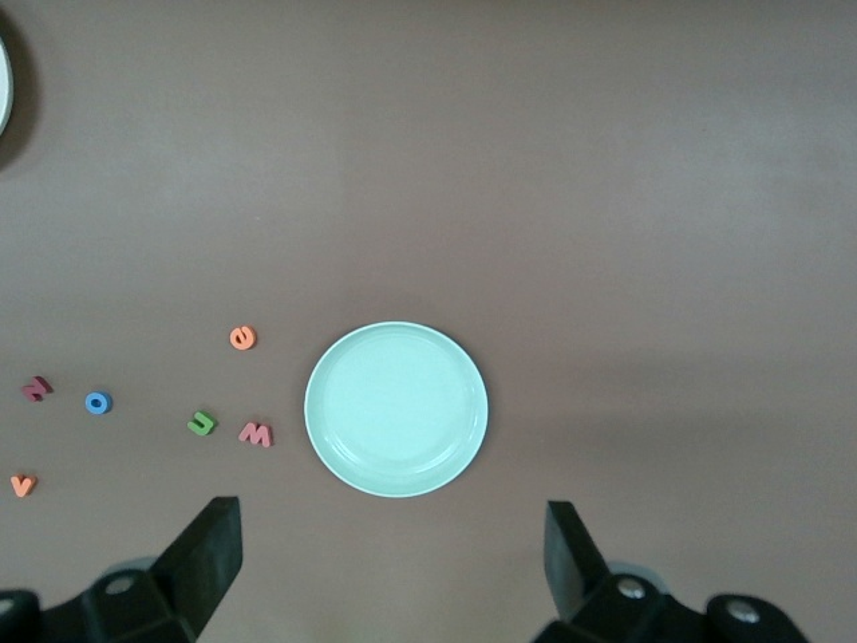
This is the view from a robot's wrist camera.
Width-wise, the blue plate near (397,398) comes in at 19.8 centimetres.
The blue plate near (397,398) is at a depth of 58.1 centimetres.
